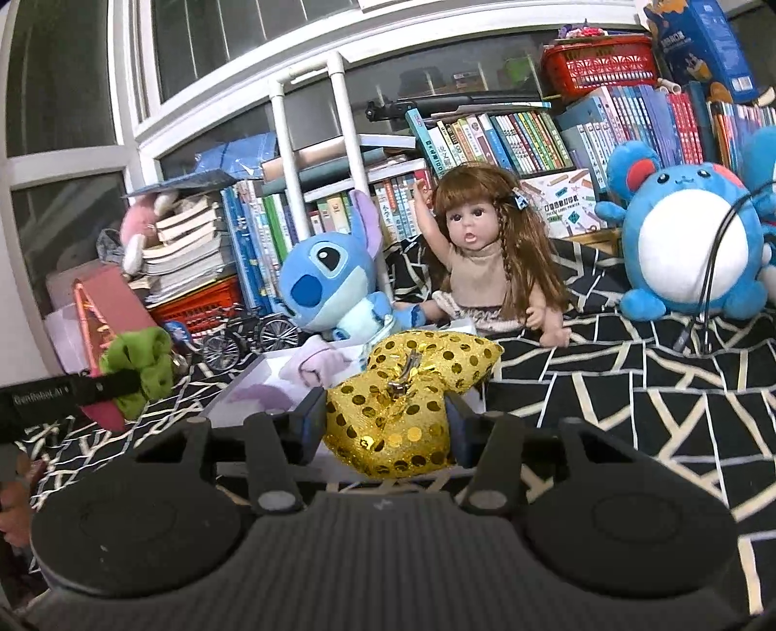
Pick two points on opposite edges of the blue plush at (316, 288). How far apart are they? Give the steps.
Actual span ~ 14.6 cm
Edge pixels: (280, 305), (375, 263)
Span in pixels = sqrt((375 - 280)**2 + (305 - 263)**2) = 104 px
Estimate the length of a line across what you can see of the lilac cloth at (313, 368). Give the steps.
Actual span ~ 6.1 cm
Edge pixels: (301, 385), (331, 346)
Span in pixels = sqrt((331 - 301)**2 + (385 - 346)**2) = 49 px
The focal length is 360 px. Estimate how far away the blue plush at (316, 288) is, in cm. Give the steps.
Distance from the camera = focal length * actual span / span in pixels = 360 * 14.6 / 104 = 50.5 cm
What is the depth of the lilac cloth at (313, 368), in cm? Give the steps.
Distance from the camera = focal length * actual span / span in pixels = 360 * 6.1 / 49 = 44.8 cm
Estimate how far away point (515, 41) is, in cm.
58.9
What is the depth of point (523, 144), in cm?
52.1
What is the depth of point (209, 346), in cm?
59.8
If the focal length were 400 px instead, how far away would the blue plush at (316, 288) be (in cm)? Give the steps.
Distance from the camera = focal length * actual span / span in pixels = 400 * 14.6 / 104 = 56.2 cm
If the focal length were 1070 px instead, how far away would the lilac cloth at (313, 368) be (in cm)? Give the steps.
Distance from the camera = focal length * actual span / span in pixels = 1070 * 6.1 / 49 = 133.2 cm
